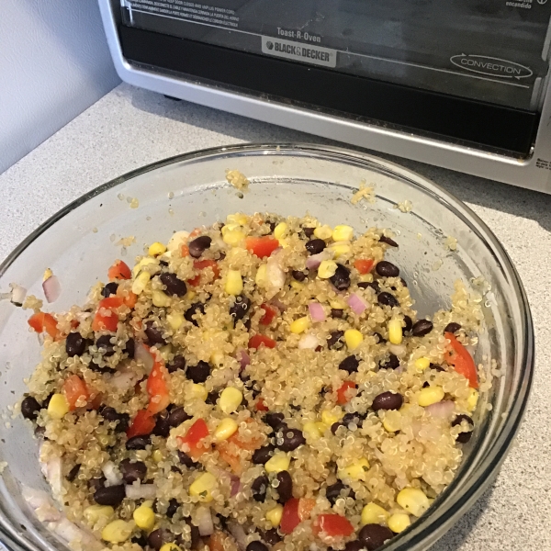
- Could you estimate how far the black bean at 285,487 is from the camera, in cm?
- 30 cm
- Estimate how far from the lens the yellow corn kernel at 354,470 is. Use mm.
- 296 mm
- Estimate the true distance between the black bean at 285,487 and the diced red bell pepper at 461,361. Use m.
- 0.08 m
